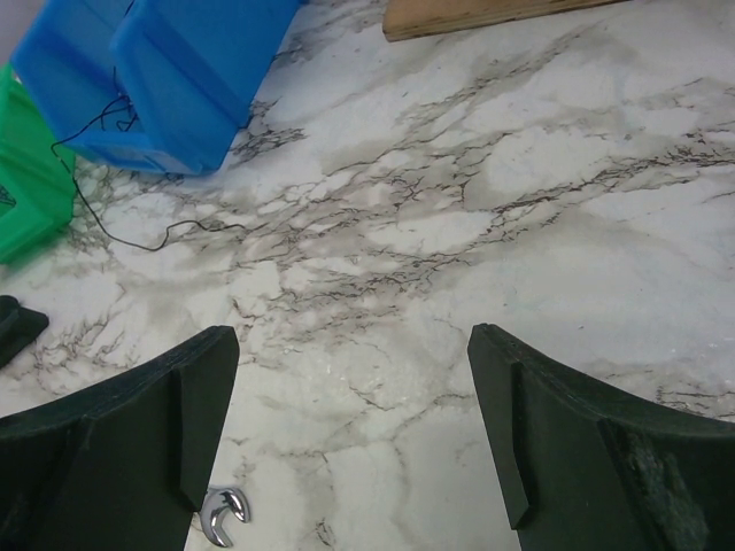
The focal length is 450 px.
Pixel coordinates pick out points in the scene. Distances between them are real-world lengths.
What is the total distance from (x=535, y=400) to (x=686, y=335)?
14.1 centimetres

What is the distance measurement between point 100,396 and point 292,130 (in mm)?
296

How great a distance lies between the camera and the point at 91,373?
1.133 feet

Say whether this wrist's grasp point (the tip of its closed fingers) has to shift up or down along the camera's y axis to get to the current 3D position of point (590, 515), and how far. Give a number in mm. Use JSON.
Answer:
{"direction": "down", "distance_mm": 19}

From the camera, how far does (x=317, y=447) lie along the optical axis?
9.68 inches

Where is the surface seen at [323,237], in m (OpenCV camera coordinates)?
(-0.031, -0.027, 0.297)

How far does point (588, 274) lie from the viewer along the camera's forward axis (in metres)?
0.219

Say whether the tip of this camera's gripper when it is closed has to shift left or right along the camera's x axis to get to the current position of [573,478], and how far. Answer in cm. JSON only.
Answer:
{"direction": "right", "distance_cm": 4.1}

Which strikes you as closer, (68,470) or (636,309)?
(68,470)

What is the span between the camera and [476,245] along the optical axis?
250 millimetres

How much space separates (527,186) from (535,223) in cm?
2.4

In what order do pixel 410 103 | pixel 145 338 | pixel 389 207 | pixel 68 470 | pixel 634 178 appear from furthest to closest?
pixel 145 338 > pixel 410 103 > pixel 389 207 > pixel 634 178 > pixel 68 470

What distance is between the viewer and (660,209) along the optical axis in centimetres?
21.5

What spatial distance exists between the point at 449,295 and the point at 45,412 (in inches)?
7.67

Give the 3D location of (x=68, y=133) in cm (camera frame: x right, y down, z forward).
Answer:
(-25.8, -12.3, 38.1)

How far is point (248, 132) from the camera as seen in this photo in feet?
1.215

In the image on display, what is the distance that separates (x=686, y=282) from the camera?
20.0cm

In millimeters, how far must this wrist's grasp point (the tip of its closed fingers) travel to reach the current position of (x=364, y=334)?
110

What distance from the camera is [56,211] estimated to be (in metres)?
0.417

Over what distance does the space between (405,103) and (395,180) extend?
61 mm

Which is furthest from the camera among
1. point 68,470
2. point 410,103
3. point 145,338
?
point 145,338

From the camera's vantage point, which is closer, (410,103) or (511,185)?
(511,185)

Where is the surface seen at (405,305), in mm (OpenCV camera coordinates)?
(20, 16, 254)

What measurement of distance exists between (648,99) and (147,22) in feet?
0.990

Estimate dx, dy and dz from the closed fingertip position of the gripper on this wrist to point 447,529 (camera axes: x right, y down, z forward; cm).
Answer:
(4.1, 9.6, 5.6)

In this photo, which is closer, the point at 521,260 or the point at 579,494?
the point at 579,494

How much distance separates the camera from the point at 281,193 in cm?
32.9
